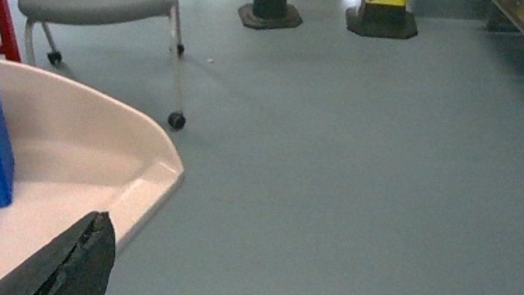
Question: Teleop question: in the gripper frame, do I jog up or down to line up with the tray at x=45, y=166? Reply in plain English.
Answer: For pointing at the tray at x=45, y=166, the required vertical shift in the gripper frame is down.

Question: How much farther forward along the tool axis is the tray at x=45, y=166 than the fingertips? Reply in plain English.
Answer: Depth-wise, along the approach, the tray at x=45, y=166 lies in front of the fingers by 0.192 meters.

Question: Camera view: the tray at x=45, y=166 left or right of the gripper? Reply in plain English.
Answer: The tray at x=45, y=166 is positioned to the gripper's left.

